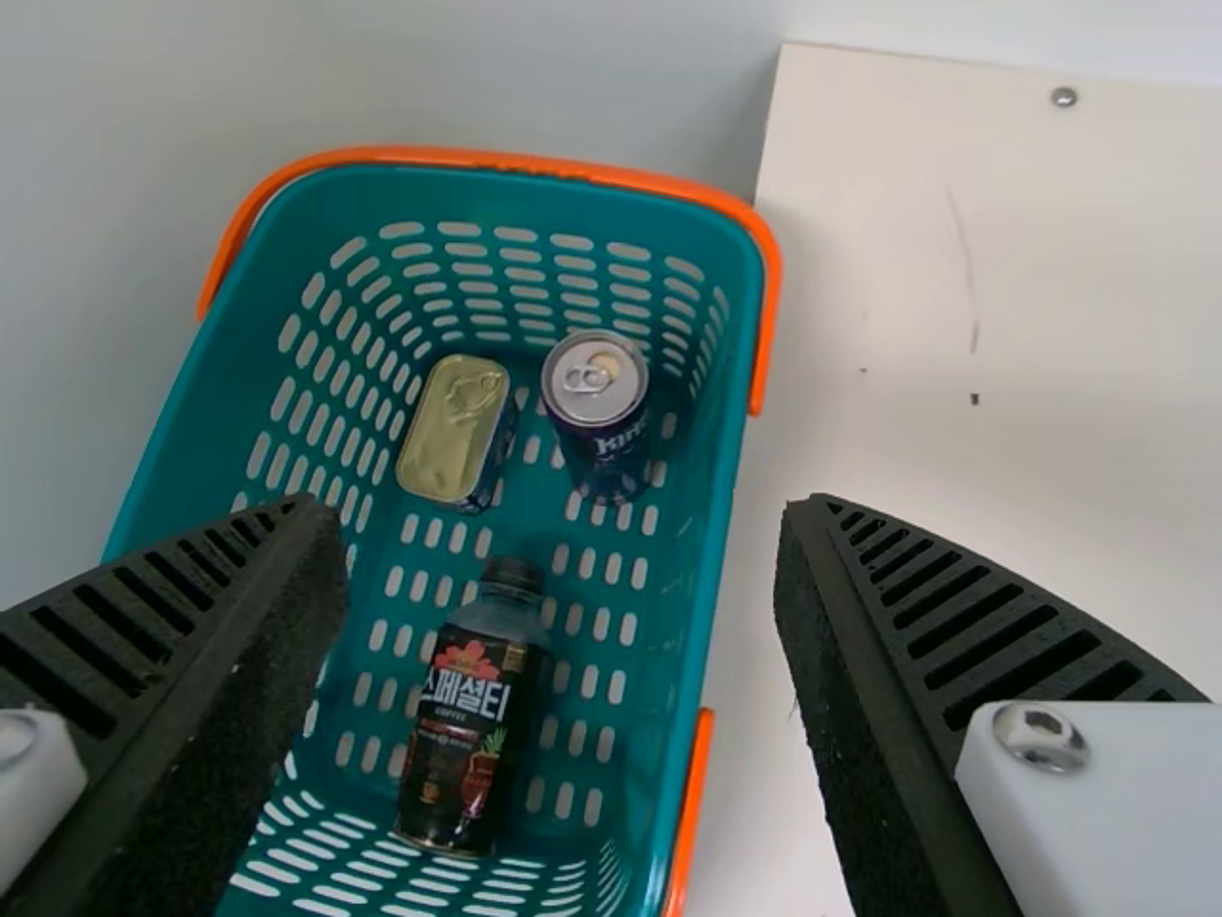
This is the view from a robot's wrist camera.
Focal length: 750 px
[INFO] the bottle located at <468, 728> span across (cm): 6.3
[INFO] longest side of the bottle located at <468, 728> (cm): 16.2
